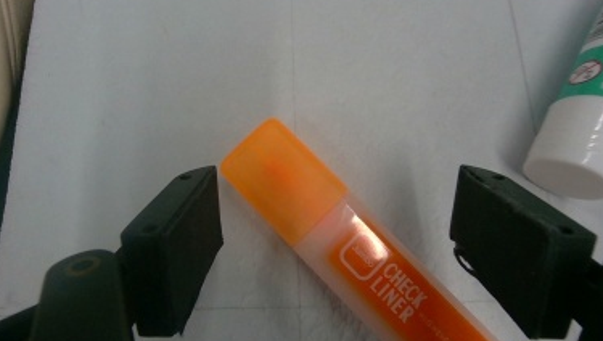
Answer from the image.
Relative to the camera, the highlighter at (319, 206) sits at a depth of 4.3 inches.
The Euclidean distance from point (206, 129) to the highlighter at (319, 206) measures 2.2 inches.
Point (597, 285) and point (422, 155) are 2.9 inches apart.
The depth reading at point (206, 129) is 5.3 inches.
